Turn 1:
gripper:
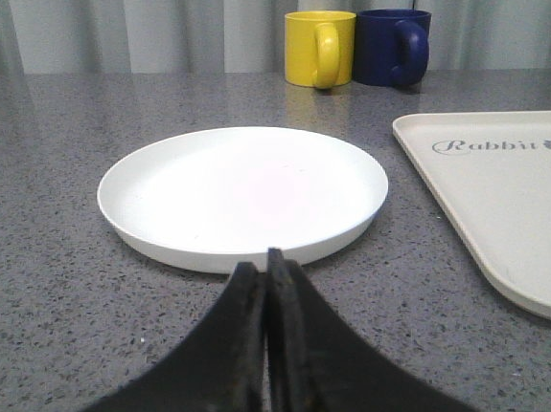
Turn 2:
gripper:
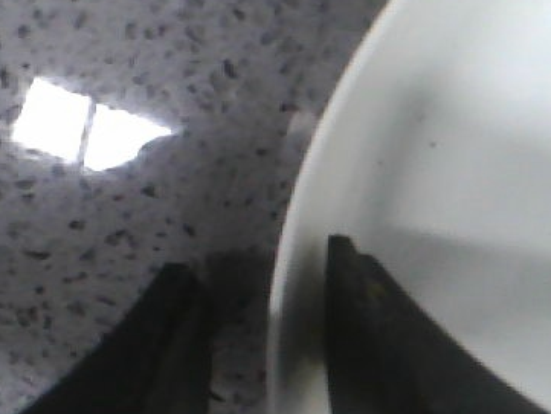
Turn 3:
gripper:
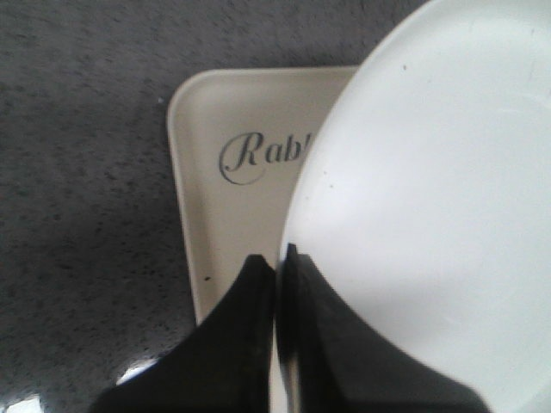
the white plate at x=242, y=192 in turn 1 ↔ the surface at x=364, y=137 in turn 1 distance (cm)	15.1
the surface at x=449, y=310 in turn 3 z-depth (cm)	16.9
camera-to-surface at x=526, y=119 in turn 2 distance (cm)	11.9
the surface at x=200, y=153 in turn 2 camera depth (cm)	12.3
